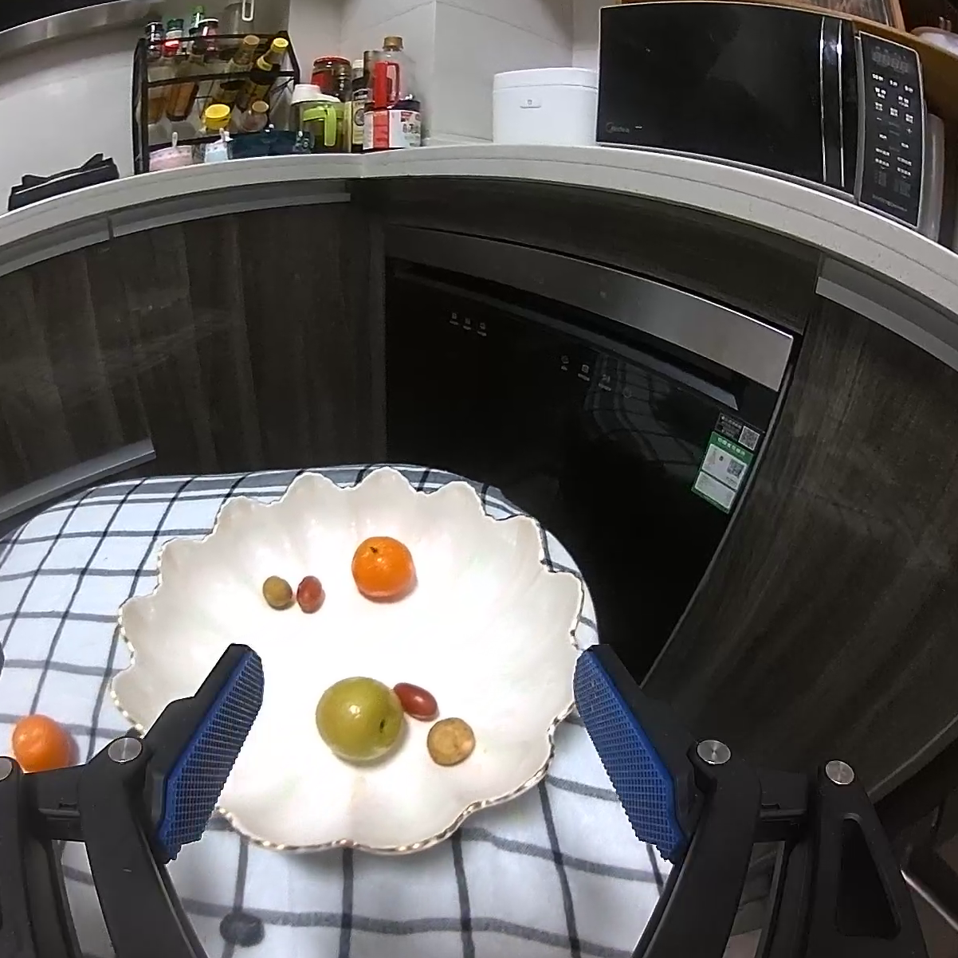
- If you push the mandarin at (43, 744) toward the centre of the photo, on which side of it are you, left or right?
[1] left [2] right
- [1] left
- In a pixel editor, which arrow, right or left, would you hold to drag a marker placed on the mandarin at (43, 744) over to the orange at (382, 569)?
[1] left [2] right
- [2] right
